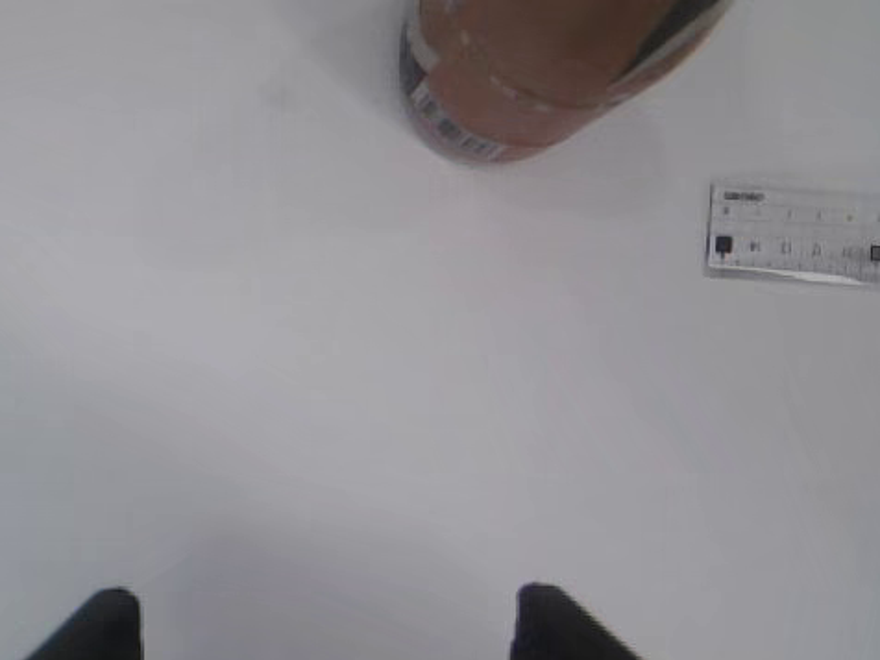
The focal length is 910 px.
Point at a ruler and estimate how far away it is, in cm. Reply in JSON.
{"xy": [781, 232], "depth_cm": 28.8}
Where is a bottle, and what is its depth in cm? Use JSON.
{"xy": [505, 78], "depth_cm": 20.8}
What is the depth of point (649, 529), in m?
0.286
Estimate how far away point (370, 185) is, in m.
0.268
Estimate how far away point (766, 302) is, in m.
0.290
